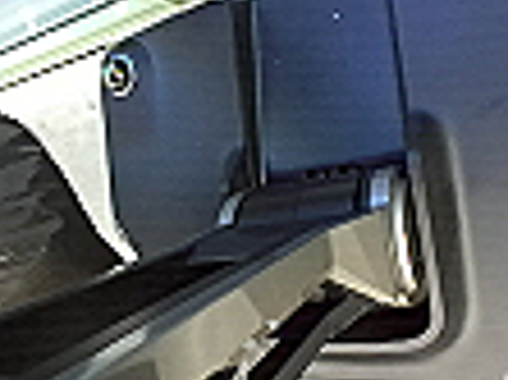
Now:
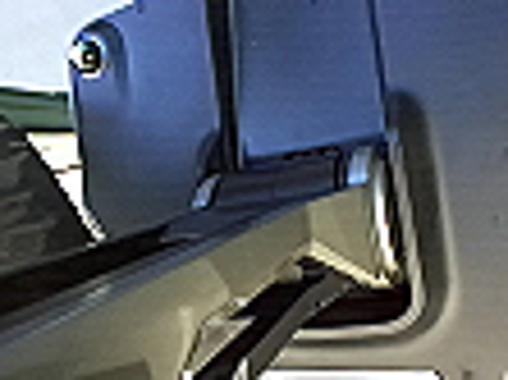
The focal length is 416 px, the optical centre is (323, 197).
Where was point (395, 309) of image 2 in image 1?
[414, 327]
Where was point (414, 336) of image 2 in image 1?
[433, 354]
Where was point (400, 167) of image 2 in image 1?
[421, 189]
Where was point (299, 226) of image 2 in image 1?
[322, 252]
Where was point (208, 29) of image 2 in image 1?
[232, 49]
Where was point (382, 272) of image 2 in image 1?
[400, 293]
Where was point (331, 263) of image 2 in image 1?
[351, 286]
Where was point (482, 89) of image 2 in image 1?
[504, 111]
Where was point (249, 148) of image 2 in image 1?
[272, 166]
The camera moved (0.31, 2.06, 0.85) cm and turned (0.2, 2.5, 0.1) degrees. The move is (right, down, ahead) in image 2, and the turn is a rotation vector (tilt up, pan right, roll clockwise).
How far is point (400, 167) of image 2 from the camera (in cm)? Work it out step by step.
Match in image 1: (421, 189)
Lens distortion: small
Without the rotation = (421, 189) rotated by (-0.2, -2.5, -0.1) degrees = (402, 190)
Disparity in y = 190 − 167 = 23 px
Pixels from centre = 190 − 197 = -7 px
Depth = (focal length × move down − pixels from centre × move ahead) ÷ disparity = (416 × 2.06 − (-7) × 0.85) ÷ 23 = (856.96 − (-5.95)) ÷ 23 = 862.91 ÷ 23 = 37.5 cm
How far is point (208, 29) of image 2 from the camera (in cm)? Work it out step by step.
Match in image 1: (232, 49)
Lens distortion: small
Without the rotation = (232, 49) rotated by (-0.2, -2.5, -0.1) degrees = (213, 49)
Disparity in y = 49 − 29 = 20 px
Pixels from centre = 49 − 197 = -148 px
Depth = (focal length × move down − pixels from centre × move ahead) ÷ disparity = (416 × 2.06 − (-148) × 0.85) ÷ 20 = (856.96 − (-125.8)) ÷ 20 = 982.76 ÷ 20 = 49.1 cm
